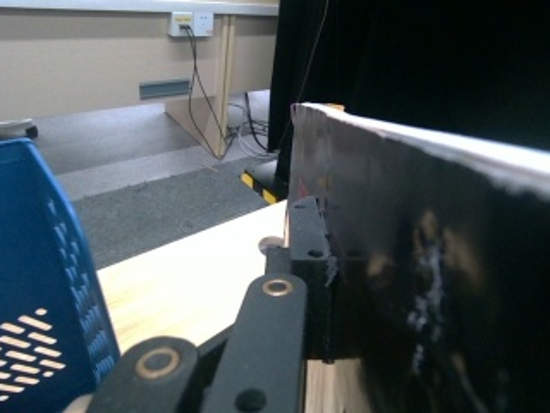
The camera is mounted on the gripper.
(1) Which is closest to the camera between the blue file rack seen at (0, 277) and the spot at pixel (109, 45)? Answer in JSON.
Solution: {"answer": "blue file rack seen at (0, 277)"}
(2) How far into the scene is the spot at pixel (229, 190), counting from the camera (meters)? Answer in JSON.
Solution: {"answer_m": 1.72}
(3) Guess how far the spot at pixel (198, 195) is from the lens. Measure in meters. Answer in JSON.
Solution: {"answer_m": 1.66}
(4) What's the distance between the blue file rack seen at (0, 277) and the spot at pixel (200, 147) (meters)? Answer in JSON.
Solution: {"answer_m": 1.78}
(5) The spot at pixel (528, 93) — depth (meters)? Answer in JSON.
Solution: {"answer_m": 1.03}
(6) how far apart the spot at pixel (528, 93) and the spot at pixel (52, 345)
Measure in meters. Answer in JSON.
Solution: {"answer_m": 1.24}
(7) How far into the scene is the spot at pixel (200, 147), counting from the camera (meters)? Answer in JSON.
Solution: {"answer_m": 1.98}
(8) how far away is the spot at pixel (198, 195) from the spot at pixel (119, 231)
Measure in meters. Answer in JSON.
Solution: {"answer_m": 0.37}
